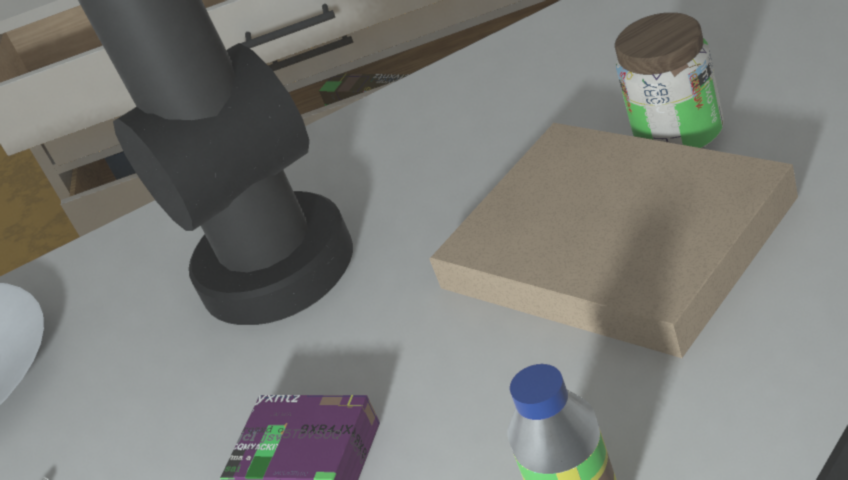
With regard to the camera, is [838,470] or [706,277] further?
[706,277]

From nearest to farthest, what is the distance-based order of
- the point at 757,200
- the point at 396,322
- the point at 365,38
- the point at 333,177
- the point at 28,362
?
the point at 757,200
the point at 396,322
the point at 28,362
the point at 333,177
the point at 365,38

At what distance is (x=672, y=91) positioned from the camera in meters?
0.980

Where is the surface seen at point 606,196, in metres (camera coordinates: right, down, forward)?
(0.134, -0.032, 0.962)

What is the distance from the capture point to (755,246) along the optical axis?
2.978ft

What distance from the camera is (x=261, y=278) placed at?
1.008 m

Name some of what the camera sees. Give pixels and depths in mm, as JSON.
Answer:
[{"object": "box", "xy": [618, 234], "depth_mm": 925}]

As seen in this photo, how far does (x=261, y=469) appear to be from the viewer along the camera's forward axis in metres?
0.855

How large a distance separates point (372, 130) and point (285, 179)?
196mm

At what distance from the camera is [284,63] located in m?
1.874

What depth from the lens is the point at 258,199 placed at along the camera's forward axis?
984mm

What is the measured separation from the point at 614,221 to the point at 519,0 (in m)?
1.031

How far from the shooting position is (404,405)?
90.4cm

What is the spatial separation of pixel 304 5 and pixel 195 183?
813 mm

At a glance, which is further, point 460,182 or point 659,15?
point 460,182

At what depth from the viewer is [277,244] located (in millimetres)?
1010

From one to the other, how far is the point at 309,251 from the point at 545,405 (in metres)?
0.352

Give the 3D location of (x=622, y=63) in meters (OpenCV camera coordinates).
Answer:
(0.150, -0.133, 0.990)
